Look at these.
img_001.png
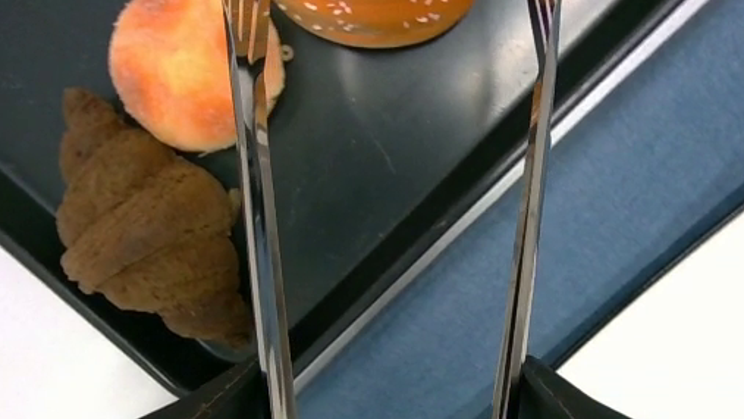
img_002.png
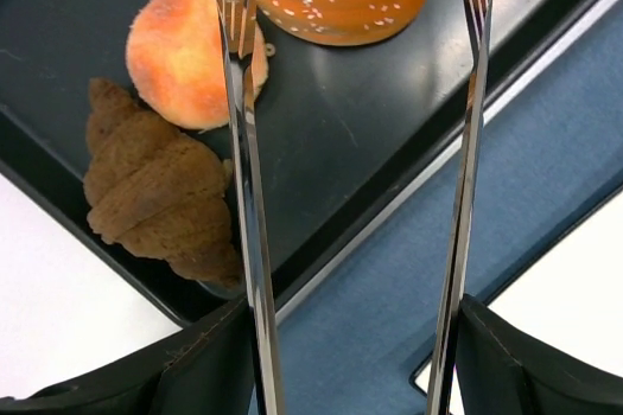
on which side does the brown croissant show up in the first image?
left
